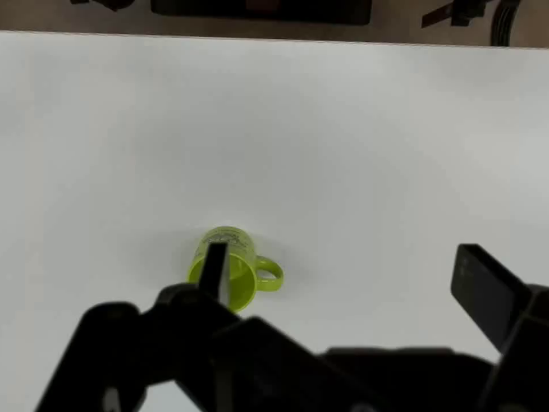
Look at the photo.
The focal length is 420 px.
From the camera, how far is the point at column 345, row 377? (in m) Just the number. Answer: 0.08
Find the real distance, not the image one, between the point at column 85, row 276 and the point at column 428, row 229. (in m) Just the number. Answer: 0.49
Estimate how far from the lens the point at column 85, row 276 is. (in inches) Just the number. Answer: 23
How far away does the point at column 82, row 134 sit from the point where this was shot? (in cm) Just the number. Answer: 54
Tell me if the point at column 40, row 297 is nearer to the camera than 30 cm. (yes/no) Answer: no
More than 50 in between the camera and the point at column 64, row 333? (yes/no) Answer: no
